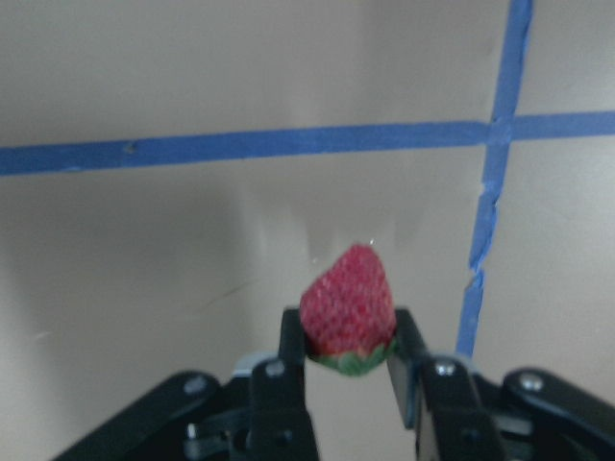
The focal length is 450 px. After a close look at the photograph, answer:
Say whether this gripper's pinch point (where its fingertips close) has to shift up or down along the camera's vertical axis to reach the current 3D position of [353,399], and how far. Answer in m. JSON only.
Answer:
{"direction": "down", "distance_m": 0.049}

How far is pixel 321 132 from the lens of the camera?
0.171 m

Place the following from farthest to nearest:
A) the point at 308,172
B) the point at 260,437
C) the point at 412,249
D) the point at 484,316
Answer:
the point at 484,316, the point at 412,249, the point at 308,172, the point at 260,437

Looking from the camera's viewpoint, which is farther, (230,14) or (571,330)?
(571,330)

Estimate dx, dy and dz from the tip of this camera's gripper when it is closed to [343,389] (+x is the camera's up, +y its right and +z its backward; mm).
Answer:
(-43, 3, -68)

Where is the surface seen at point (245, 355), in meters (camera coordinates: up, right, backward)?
(-0.056, -0.031, -0.198)

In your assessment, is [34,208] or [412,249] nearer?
[34,208]

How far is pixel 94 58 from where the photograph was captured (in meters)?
0.149

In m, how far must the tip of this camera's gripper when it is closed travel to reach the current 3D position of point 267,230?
0.055

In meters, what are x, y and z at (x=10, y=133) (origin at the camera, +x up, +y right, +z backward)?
(0.033, -0.105, -0.154)

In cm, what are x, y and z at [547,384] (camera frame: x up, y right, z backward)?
(-3.6, 5.4, -10.3)

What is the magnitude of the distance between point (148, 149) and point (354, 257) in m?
0.085

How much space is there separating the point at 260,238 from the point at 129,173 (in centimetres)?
5.6

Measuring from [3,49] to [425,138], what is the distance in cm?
15.0

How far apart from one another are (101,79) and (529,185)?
17.4 cm

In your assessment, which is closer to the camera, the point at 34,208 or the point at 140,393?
the point at 34,208

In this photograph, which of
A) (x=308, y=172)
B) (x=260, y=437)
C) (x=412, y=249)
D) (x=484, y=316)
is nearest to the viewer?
(x=260, y=437)

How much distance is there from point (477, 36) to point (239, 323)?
151 mm

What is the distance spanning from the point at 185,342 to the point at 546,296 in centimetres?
17.5

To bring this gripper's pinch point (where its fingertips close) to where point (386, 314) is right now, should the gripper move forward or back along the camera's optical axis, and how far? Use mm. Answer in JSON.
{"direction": "back", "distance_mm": 26}

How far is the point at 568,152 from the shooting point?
191mm

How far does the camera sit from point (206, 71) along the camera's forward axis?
156mm

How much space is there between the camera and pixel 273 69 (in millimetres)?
159

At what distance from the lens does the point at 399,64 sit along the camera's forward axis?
16.5cm

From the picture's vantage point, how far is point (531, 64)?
173 mm

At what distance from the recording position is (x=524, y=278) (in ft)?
0.709

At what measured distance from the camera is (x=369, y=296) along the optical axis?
13.2 cm
